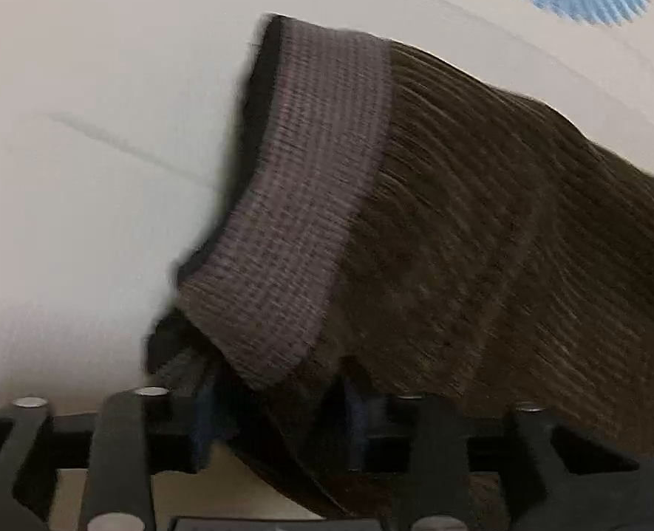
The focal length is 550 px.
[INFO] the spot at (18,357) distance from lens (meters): 0.192
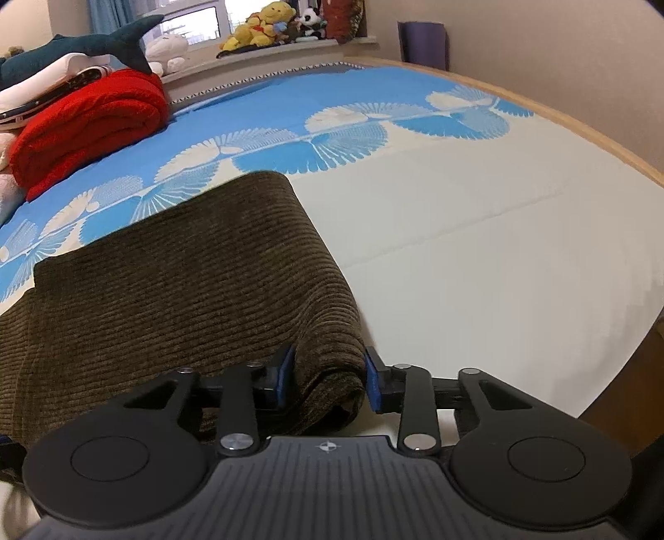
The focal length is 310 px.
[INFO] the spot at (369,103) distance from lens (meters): 0.624
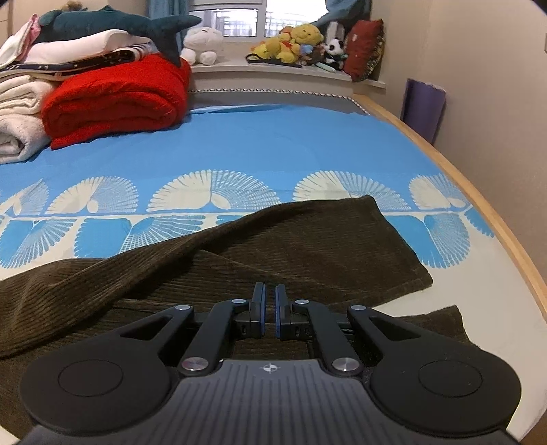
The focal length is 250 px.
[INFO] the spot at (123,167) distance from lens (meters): 0.581
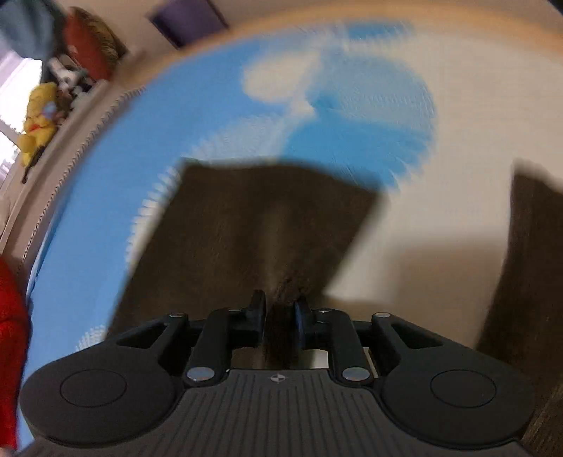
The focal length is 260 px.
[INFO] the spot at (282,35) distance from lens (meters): 0.346
